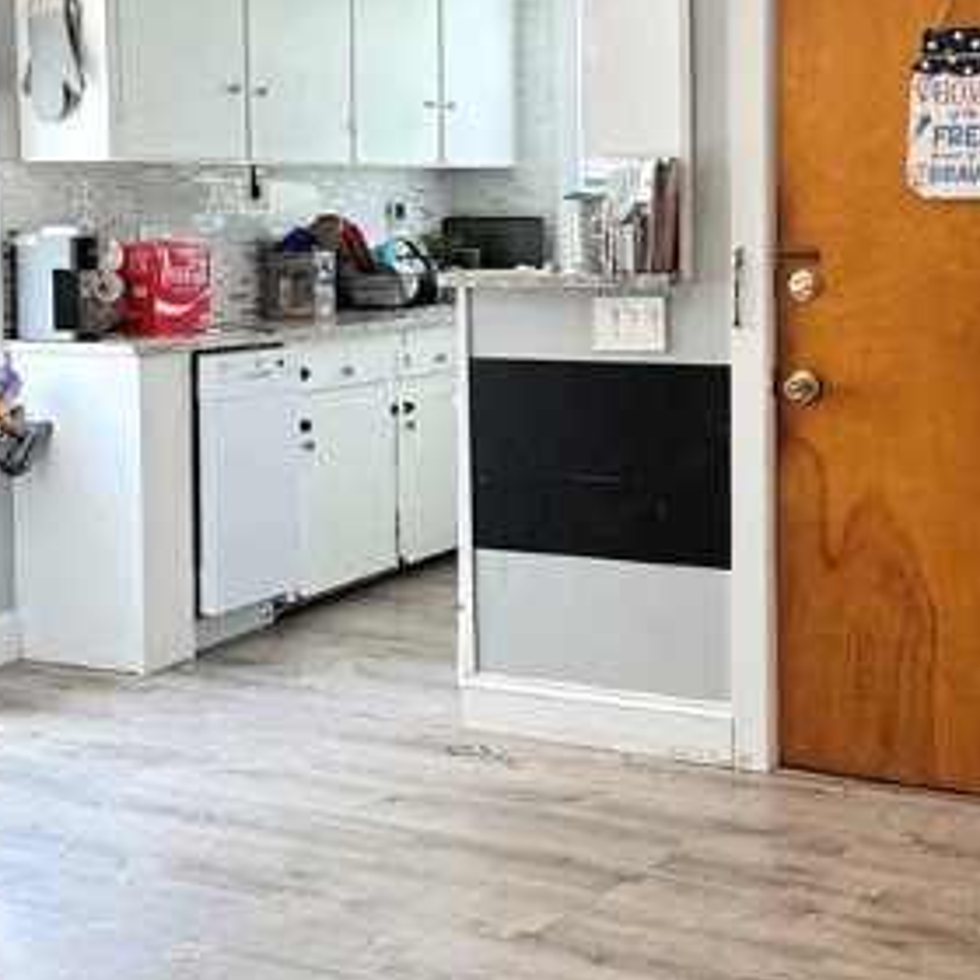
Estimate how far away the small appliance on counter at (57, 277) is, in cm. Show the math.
Edge pixels: (56, 226), (56, 339)
Real size ≈ 30.9 cm
Apparent size = 339 - 226 = 113 px
Focal length ≈ 1850 px
Depth = focal length * real size / apparent size = 1850 * 30.9 / 113 = 505.9 cm
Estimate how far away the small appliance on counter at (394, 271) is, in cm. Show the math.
Edge pixels: (339, 276), (436, 277)
Real size ≈ 33.2 cm
Apparent size = sqrt((436 - 339)^2 + (277 - 276)^2) = 97 px
Depth = focal length * real size / apparent size = 1850 * 33.2 / 97 = 633.2 cm
